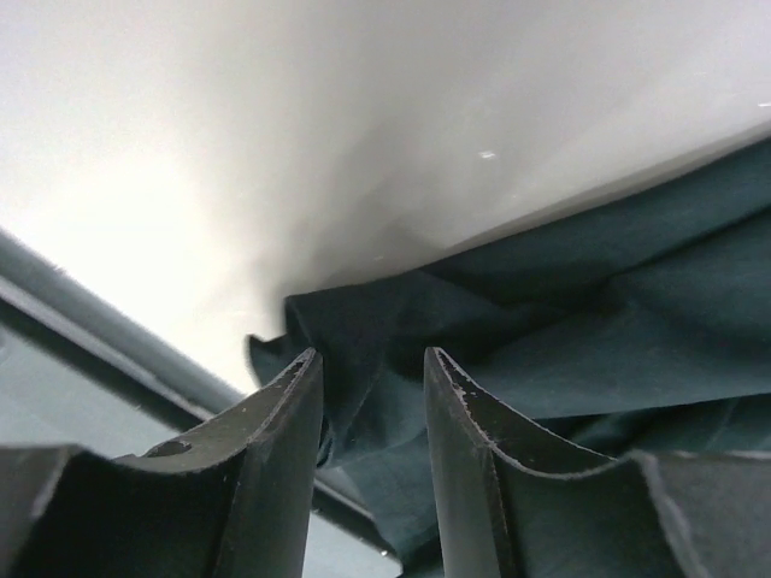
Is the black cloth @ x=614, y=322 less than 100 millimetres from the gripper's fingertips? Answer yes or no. Yes
